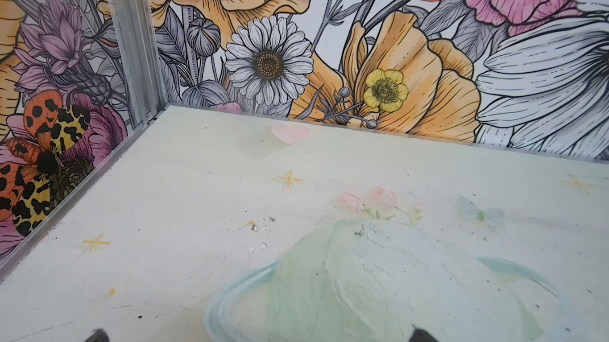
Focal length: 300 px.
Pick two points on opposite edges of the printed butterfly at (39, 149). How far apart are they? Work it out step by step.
True size: about 12.9 cm
Edge pixels: (9, 217), (62, 101)
Size in pixels = sqrt((62 - 9)^2 + (217 - 101)^2) = 128 px
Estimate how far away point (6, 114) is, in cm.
28.2
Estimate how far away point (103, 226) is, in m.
0.279
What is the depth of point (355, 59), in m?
0.410
